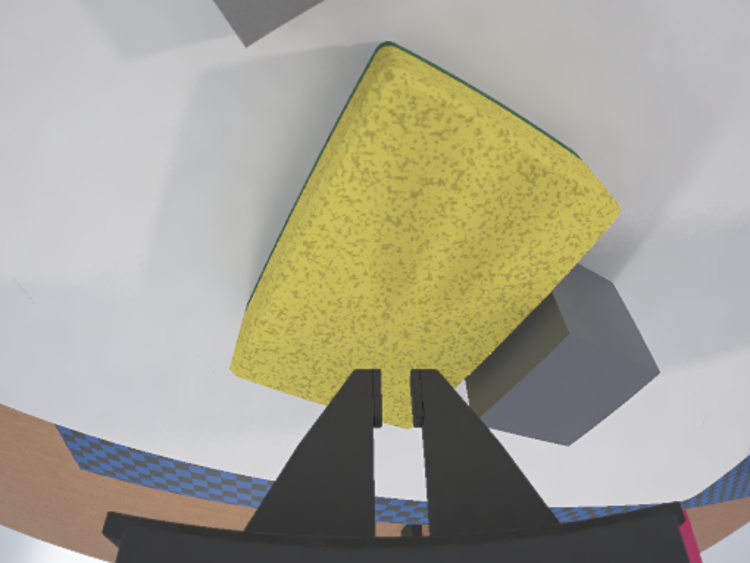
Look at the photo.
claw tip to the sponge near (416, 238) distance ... 3.9 centimetres
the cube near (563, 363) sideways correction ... Right by 4.8 centimetres
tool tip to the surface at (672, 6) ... 13.5 centimetres
